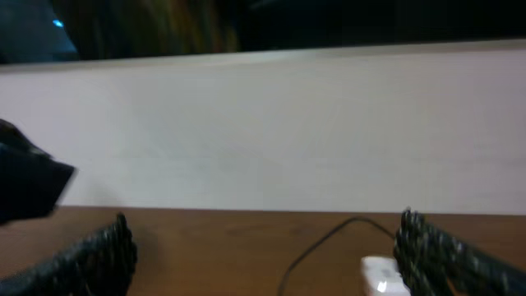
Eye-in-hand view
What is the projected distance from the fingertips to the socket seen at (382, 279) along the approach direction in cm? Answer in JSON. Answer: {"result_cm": 17.0}
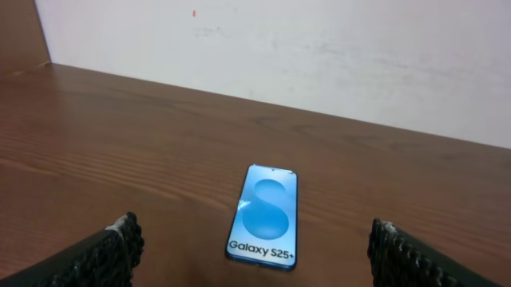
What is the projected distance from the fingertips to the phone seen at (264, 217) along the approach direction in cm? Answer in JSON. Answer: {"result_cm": 16.9}
